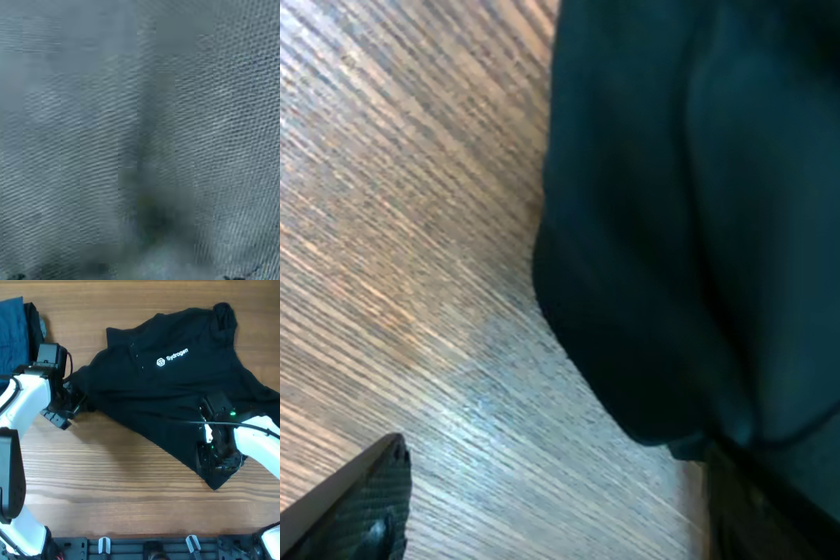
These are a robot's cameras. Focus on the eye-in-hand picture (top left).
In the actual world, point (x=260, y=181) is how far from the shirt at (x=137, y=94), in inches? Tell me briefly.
The actual distance between point (x=260, y=181) and the shirt at (x=137, y=94) is close to 1.3 in.

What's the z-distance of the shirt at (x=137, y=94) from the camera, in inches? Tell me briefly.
Relative to the camera, the shirt at (x=137, y=94) sits at a depth of 3.2 in.

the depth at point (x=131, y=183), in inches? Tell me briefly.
Point (x=131, y=183) appears at a camera distance of 3.6 in.

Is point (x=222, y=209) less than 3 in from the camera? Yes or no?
No

